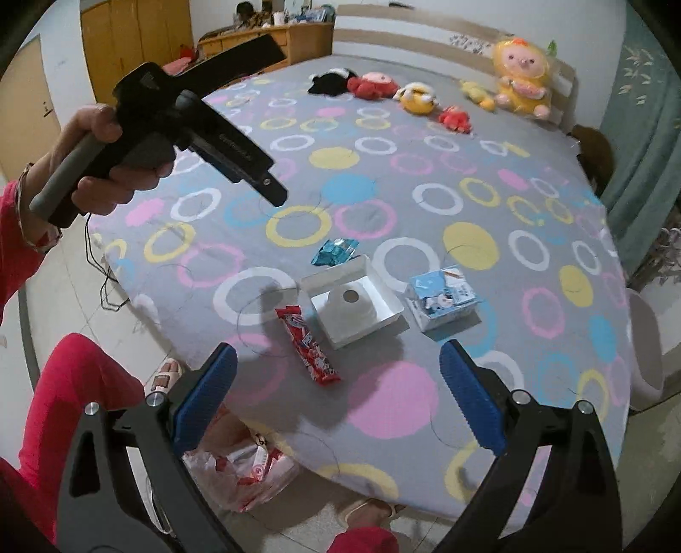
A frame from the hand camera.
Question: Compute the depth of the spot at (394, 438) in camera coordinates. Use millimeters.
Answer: 247 mm

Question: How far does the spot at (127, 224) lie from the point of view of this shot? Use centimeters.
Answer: 43.1 cm

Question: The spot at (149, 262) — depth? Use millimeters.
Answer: 373 mm

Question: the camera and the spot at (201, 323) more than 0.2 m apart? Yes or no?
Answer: yes

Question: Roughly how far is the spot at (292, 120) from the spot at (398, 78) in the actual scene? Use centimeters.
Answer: 90.0 cm

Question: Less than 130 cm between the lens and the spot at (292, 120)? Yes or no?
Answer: yes

